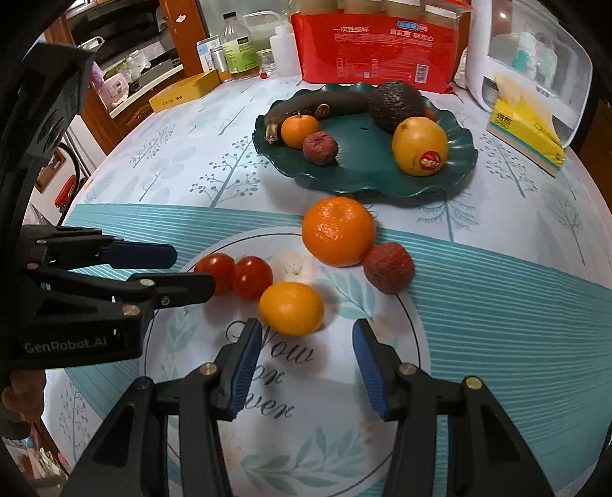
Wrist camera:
### how wide the wrinkled lychee is?
[a] 3 millimeters [b] 7 millimeters [c] 14 millimeters [d] 30 millimeters
[d]

